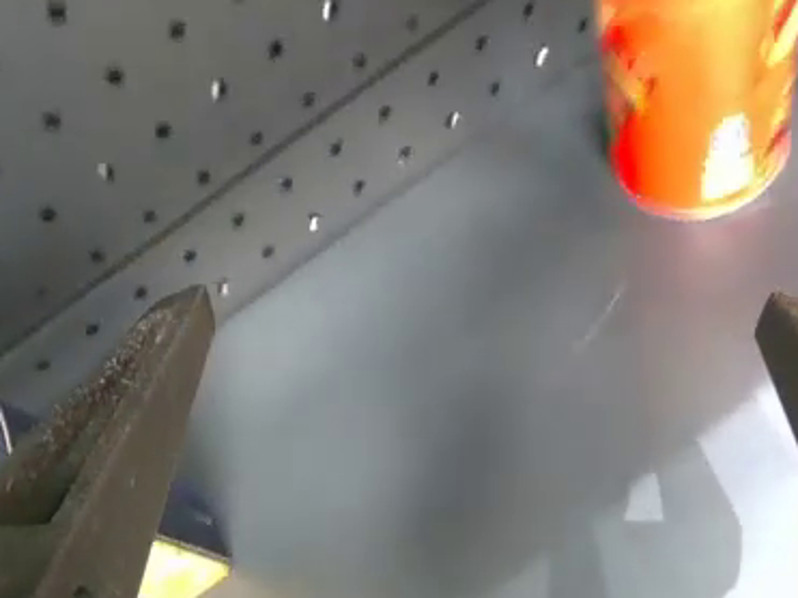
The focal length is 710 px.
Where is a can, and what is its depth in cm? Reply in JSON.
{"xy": [700, 13], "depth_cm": 19.5}
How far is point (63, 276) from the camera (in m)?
0.26
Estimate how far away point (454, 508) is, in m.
0.25
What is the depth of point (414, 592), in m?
0.24
